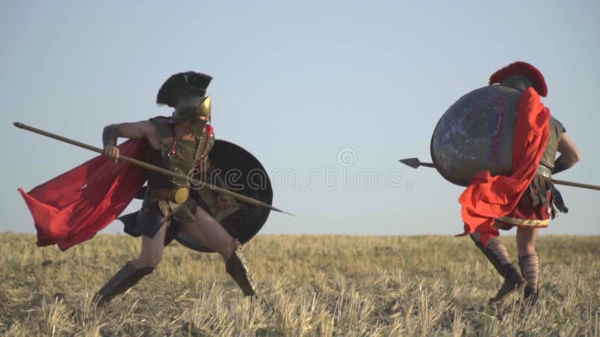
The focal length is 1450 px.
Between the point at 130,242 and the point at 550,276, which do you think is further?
the point at 130,242

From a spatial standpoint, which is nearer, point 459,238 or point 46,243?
point 46,243

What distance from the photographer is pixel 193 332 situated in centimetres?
959

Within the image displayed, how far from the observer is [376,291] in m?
14.0

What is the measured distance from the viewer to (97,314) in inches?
426

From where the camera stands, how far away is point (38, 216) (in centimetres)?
1166

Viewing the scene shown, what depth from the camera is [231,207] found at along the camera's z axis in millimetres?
12602

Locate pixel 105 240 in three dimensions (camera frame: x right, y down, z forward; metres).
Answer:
(-4.28, 1.59, 31.86)

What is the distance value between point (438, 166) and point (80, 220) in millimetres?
2987

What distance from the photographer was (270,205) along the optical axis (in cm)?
1245

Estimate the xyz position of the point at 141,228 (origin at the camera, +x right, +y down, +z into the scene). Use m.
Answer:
(-1.23, 0.46, 11.21)

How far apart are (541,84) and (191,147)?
9.41 ft

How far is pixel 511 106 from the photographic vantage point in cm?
1105

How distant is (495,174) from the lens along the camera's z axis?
11.1 meters

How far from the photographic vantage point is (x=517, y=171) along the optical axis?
10.9 m

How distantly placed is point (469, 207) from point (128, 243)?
20253 millimetres

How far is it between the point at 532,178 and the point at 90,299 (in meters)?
3.49

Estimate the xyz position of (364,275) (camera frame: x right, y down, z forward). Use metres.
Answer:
(0.93, 1.54, 20.86)

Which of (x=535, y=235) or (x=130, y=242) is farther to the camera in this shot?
(x=130, y=242)

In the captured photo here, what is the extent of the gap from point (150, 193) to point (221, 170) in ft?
4.04

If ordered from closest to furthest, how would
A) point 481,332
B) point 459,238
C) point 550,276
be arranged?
1. point 481,332
2. point 550,276
3. point 459,238

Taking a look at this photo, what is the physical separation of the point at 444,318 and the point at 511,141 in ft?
4.87

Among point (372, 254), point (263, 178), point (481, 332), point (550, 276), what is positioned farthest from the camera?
point (372, 254)
